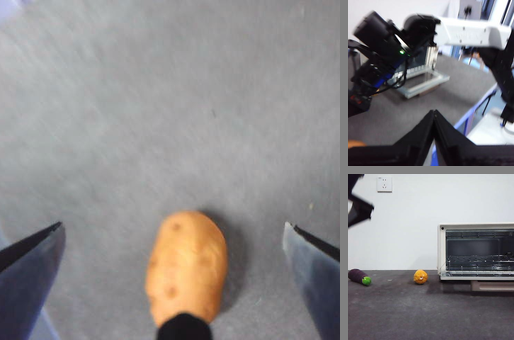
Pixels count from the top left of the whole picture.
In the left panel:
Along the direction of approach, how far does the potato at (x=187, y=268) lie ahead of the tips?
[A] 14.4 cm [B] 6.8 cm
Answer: B
